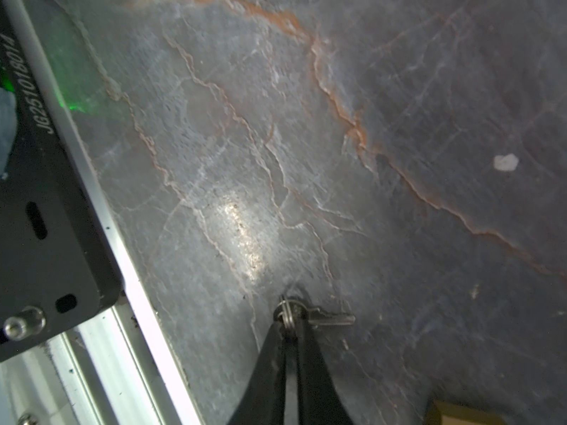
Q: How far does the small silver key at pixel (333, 319) lie from the point of view of this shot in centimetres?
A: Roughly 9.8 centimeters
Q: Q: distance between the surface at (526, 127) and the small silver key at pixel (333, 319) in centimetres?
A: Roughly 9.8 centimeters
Q: What's the range from the camera to the surface at (285, 147) in centimetres?
A: Roughly 9.5 centimeters
